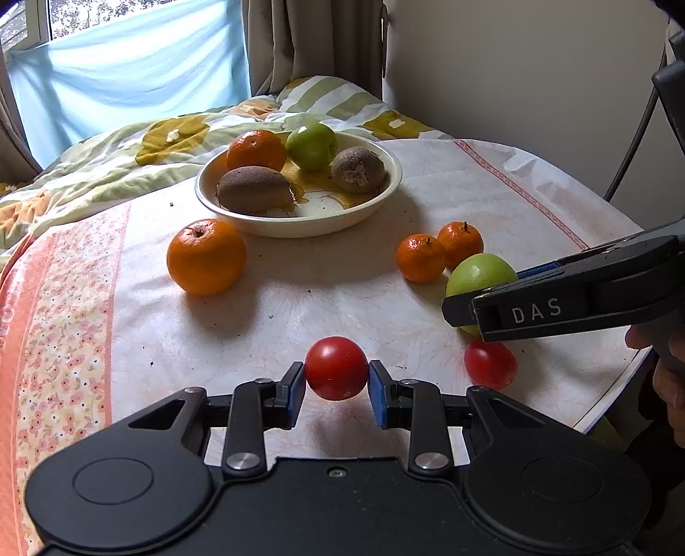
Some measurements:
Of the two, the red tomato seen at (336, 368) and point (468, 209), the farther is point (468, 209).
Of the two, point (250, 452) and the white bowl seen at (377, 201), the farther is the white bowl seen at (377, 201).
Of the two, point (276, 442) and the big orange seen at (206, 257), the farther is the big orange seen at (206, 257).
